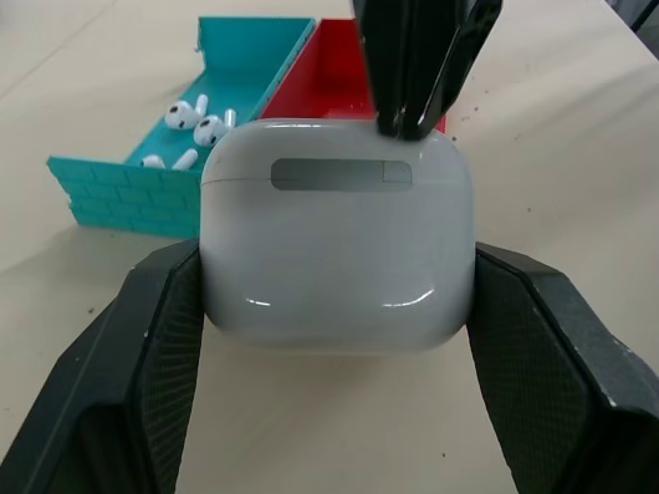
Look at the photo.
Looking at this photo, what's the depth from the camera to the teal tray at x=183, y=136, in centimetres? 27.2 centimetres.
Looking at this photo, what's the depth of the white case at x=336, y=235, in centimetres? 8.8 centimetres.
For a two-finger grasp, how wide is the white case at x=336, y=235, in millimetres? 50 millimetres.
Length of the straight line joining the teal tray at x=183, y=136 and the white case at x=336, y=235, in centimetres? 20.4 centimetres.
